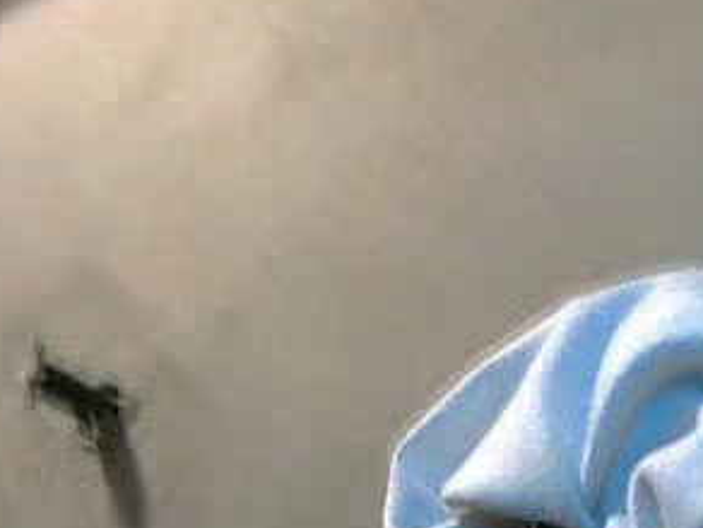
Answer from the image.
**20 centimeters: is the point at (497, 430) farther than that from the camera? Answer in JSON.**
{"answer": false}

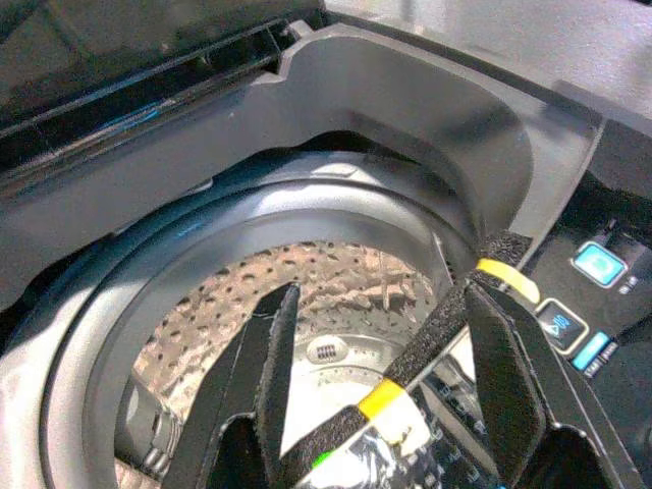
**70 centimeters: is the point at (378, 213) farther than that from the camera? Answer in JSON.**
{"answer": false}

